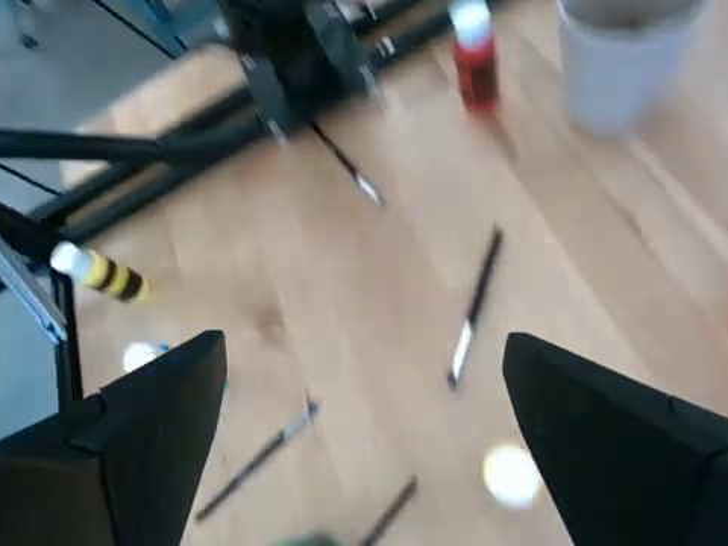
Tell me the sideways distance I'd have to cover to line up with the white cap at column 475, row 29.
10.4 centimetres to the right.
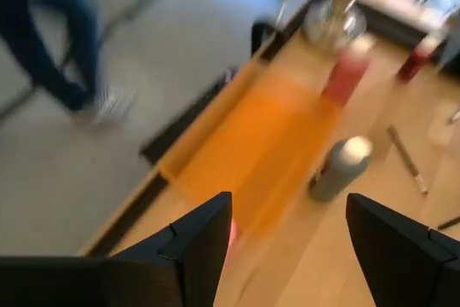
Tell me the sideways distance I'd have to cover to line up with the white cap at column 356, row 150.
9.6 centimetres to the right.
